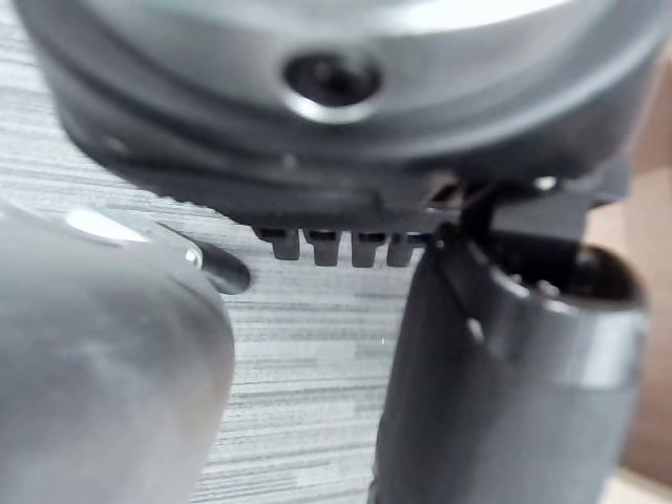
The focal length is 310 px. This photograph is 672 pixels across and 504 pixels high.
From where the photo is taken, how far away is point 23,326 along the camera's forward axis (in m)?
0.09

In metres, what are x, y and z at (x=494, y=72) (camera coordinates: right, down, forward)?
(0.020, -0.027, 0.043)

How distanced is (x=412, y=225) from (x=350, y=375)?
0.58m

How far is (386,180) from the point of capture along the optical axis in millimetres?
56

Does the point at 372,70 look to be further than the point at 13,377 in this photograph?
No

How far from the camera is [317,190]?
6.0cm

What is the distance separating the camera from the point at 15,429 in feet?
0.25

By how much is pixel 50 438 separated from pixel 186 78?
10.3 centimetres

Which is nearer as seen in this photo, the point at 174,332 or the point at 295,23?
the point at 295,23

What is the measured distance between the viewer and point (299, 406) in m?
0.58

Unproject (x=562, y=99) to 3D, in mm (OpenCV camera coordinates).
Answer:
(30, -24, 44)

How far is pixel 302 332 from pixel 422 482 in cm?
54.3

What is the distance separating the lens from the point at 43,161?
45.7 cm

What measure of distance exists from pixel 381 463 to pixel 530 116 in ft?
0.26

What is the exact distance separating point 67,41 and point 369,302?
0.61 m

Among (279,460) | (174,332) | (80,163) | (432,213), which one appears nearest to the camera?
(432,213)

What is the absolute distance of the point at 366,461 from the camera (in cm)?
63.0

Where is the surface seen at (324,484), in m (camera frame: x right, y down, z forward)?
(-0.047, 0.409, 0.598)

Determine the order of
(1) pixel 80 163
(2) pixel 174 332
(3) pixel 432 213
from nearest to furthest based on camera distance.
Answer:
(3) pixel 432 213
(2) pixel 174 332
(1) pixel 80 163

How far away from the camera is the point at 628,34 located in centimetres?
3.9

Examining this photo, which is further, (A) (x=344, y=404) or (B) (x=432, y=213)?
(A) (x=344, y=404)

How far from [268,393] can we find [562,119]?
1.969ft

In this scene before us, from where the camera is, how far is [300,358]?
586 mm
